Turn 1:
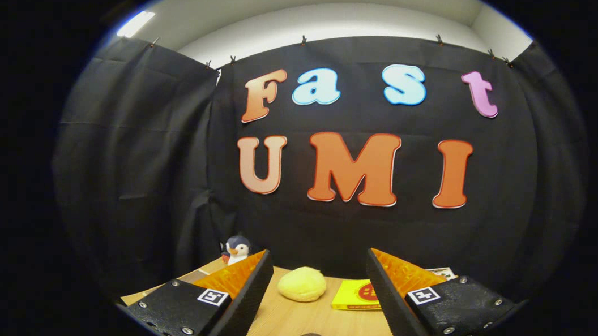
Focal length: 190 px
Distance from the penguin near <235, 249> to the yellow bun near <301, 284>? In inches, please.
Straight line: 11.2 inches.

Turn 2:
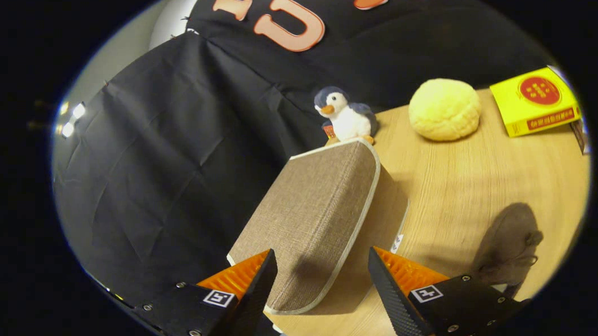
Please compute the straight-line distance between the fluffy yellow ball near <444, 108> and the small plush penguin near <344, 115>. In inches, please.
They're about 10.9 inches apart.

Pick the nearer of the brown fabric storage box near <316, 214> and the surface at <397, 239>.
the brown fabric storage box near <316, 214>

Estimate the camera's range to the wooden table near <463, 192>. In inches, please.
Maybe 8.3 inches.

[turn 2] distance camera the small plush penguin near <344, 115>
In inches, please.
The small plush penguin near <344, 115> sits about 18.9 inches away.

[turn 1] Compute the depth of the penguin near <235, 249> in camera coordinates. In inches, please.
23.9 inches, roughly.

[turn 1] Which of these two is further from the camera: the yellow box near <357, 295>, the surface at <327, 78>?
It's the surface at <327, 78>.

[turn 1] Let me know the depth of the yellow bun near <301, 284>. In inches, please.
Close to 18.6 inches.

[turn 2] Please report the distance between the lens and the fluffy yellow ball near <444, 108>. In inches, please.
Depth: 9.5 inches.

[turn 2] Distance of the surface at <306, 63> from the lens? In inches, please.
27.4 inches or so.

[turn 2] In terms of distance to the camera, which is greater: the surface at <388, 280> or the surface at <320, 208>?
Looks like the surface at <320, 208>.

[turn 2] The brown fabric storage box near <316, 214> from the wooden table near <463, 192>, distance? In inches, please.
I get 9.8 inches.

